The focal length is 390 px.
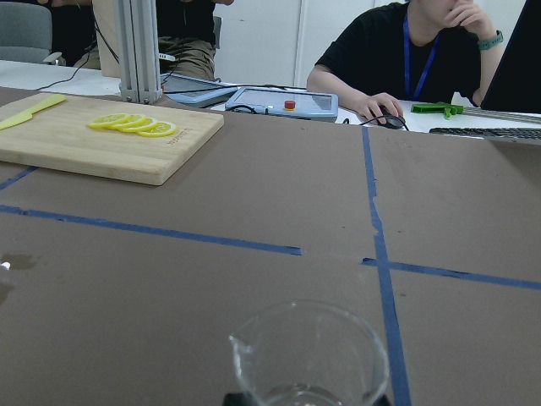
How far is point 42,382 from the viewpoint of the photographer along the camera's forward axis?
8.68 inches

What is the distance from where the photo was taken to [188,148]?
1.640 ft

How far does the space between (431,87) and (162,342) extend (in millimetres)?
1312

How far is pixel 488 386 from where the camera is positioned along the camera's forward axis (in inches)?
9.35

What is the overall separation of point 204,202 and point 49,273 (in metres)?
0.161

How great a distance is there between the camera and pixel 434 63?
127.8 centimetres

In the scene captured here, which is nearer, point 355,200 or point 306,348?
point 306,348

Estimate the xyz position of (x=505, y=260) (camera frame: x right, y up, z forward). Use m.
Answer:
(0.212, -0.054, 0.355)

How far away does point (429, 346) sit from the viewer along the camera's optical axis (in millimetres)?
263

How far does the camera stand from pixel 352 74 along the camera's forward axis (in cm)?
131.7

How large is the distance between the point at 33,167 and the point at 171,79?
2.715 feet

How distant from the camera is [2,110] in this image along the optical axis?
1.898 ft

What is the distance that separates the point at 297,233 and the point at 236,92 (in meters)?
0.845

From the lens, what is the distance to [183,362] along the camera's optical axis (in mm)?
239

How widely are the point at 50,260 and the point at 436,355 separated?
29.8cm

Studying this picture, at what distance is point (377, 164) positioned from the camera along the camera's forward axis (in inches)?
21.18

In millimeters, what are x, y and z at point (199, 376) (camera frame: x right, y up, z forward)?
(-43, -103, 231)

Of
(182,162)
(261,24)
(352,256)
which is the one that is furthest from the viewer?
(261,24)

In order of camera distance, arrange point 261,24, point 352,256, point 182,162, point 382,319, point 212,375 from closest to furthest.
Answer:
point 212,375, point 382,319, point 352,256, point 182,162, point 261,24

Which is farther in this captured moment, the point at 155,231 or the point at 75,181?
the point at 75,181

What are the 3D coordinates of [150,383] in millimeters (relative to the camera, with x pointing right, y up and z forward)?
(-70, -105, 225)

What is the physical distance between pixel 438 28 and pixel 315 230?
1125mm

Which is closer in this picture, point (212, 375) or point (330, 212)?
point (212, 375)
